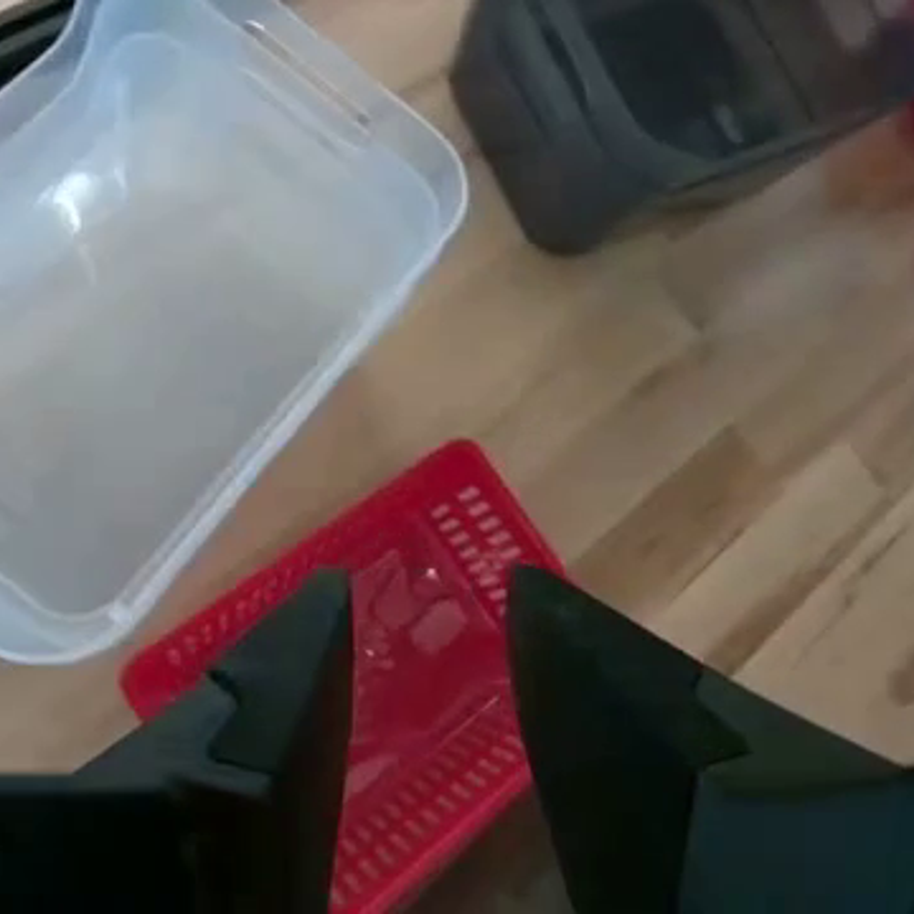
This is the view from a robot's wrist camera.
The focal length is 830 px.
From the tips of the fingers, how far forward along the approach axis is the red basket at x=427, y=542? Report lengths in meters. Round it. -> 0.22
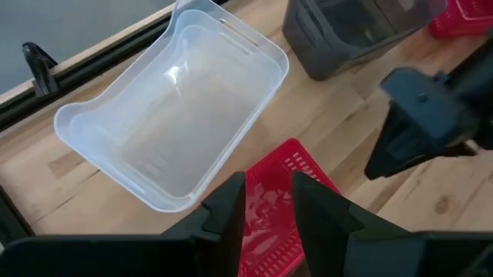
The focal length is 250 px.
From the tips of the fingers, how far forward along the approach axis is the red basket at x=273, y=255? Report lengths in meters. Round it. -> 0.15
